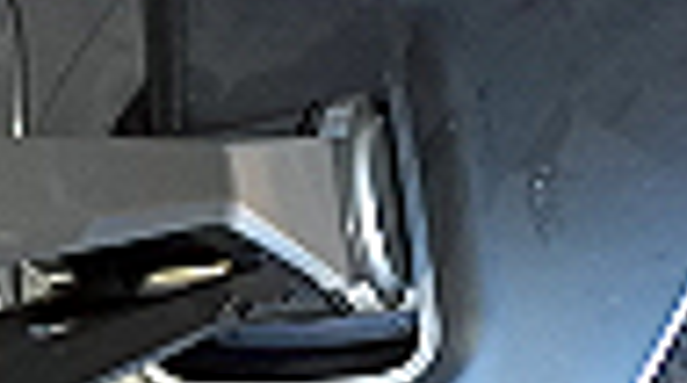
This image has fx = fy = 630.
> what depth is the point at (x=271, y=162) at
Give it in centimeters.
27.3 centimeters.
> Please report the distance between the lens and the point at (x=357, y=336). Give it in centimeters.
44.8 centimeters.
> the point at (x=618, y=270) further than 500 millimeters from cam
No.
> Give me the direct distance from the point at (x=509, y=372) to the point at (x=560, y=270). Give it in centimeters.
6.9 centimeters.
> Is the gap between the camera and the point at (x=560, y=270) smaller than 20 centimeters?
No.
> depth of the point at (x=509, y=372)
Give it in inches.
14.8 inches.
